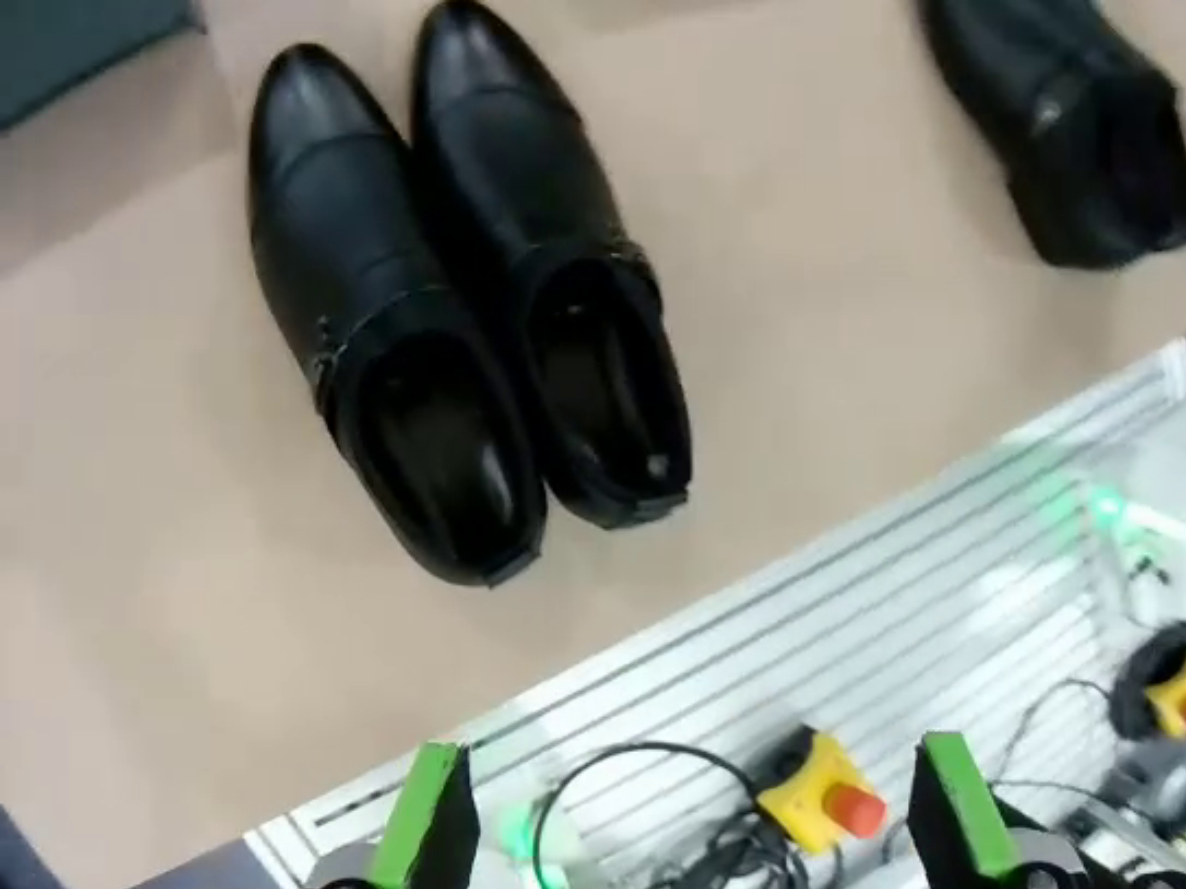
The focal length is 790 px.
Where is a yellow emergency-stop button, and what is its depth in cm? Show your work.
Position in the image: (820, 793)
Edges: (791, 840), (857, 770)
Apparent size = √((857 - 791)² + (840 - 770)²) = 96 px
True size ≈ 8.0 cm
Distance from the camera = focal length × true size / apparent size = 790 × 8.0 / 96 = 65.8 cm
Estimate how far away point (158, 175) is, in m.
0.301
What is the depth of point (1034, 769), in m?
0.812
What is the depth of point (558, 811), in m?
0.612
